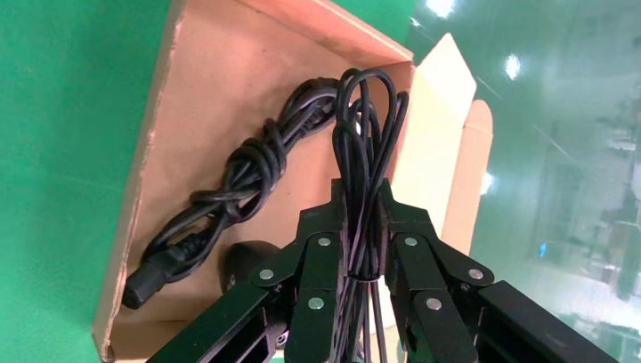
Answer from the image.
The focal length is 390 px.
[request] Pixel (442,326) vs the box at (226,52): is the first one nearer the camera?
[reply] Yep
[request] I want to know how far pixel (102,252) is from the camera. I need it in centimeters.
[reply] About 23.5 centimeters
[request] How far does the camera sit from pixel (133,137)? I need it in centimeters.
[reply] About 23.9 centimeters
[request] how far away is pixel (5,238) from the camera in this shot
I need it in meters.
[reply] About 0.206 meters
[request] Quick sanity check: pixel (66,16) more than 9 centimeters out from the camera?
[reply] Yep
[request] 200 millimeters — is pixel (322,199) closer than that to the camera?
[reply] Nope
